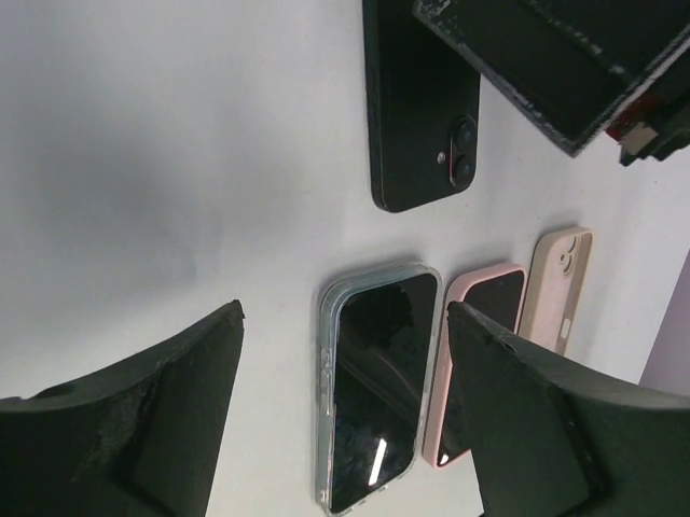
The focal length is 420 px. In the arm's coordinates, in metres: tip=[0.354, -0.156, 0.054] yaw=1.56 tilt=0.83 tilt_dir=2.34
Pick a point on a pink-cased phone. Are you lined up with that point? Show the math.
Pink-cased phone: at (562, 253)
Spot straight below the gripper: (280, 275)
Offset right in the picture ~ 0.257 m
Offset up in the picture ~ -0.042 m (measured parallel to the ground, though from here the point appears above the landing spot)
Picture right, in the arm's axes = (cos(yaw), sin(yaw)) = (cos(1.56), sin(1.56)) = (0.011, 1.000)
Picture up, in the arm's axes = (-sin(yaw), cos(yaw)) = (-1.000, 0.011)
Move = offset right * picture right + offset up * picture up = 0.257 * (0.011, 1.000) + (-0.042) * (-1.000, 0.011) = (0.045, 0.257) m
Target = tip + move = (0.354, -0.156) + (0.045, 0.257) = (0.399, 0.101) m
Distance to move = sqrt(0.045**2 + 0.257**2) = 0.261 m
Lined up (within 0.02 m)? 0.261 >= 0.02, so no
